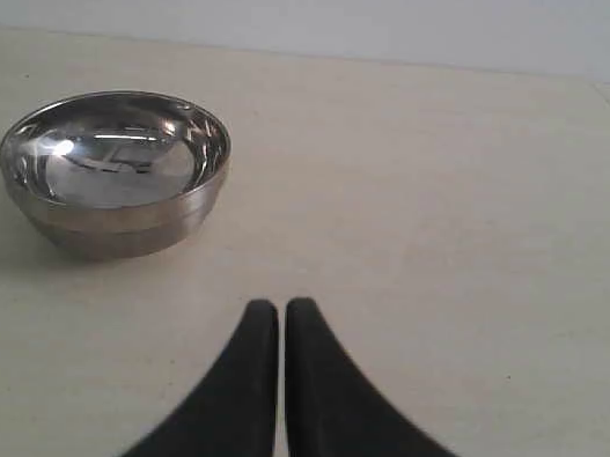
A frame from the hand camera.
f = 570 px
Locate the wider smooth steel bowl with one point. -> x=116, y=170
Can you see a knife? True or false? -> False
